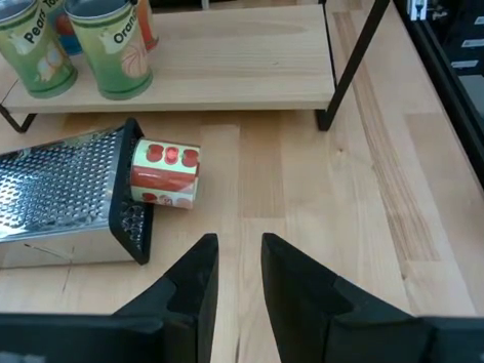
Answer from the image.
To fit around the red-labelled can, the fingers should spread 6 centimeters.
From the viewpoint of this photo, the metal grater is 29 centimeters away.
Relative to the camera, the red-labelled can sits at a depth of 30 centimeters.
